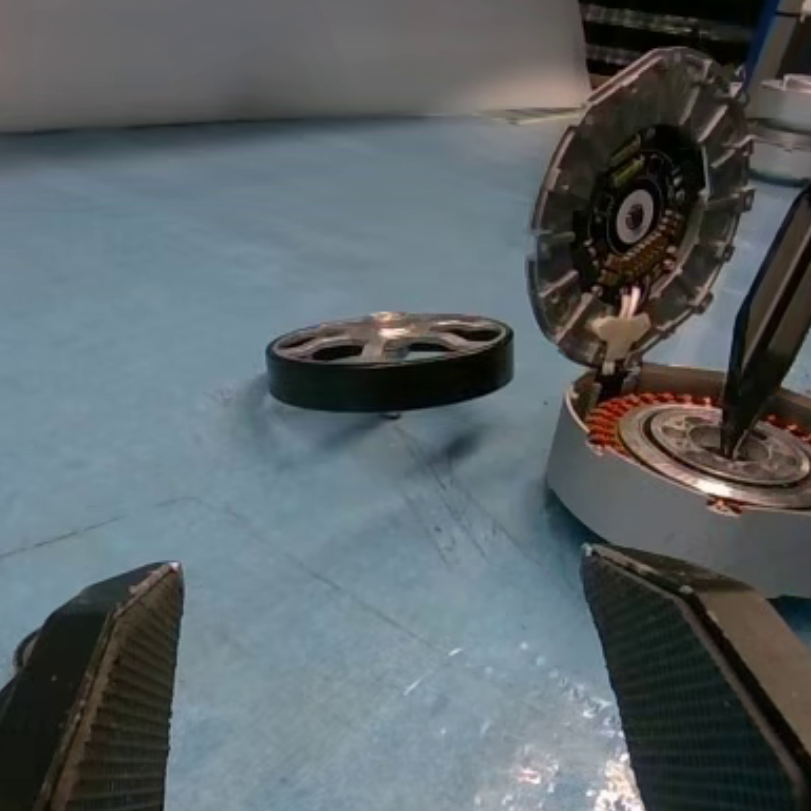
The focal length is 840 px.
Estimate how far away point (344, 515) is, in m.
0.234
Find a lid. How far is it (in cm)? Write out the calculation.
Location: (643, 199)
Edge pixels: (582, 363), (698, 53)
Size in pixels = √((698 - 582)² + (363 - 53)²) = 331 px
Physical size ≈ 8.9 cm
Depth = focal length × physical size / size in pixels = 840 × 8.9 / 331 = 22.6 cm
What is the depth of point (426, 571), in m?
0.217
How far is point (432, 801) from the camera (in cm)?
15.7
